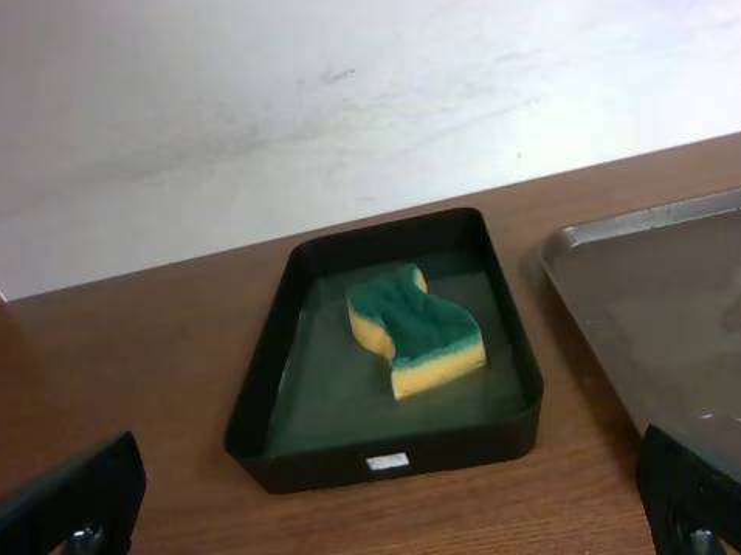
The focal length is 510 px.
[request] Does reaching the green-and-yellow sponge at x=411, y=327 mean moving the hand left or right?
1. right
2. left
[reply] 1
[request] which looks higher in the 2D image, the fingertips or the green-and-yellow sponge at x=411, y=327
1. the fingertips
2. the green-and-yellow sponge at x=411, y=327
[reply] 2
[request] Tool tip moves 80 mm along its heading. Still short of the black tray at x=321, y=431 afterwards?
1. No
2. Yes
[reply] 2
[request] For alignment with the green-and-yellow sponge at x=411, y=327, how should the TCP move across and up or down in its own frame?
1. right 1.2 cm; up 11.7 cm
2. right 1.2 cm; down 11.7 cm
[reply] 2
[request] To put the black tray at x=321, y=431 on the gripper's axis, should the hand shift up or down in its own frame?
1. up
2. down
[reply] 2
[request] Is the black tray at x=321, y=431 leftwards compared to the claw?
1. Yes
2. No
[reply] 1
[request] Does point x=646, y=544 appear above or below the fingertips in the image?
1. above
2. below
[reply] 2
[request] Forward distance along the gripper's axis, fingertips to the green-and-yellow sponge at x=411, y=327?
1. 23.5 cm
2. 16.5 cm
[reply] 1
